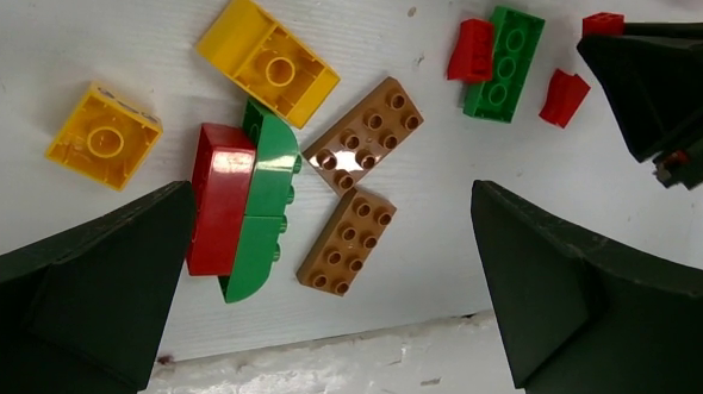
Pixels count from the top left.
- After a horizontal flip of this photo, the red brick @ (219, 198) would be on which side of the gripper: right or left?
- right
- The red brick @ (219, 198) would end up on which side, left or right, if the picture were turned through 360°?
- left
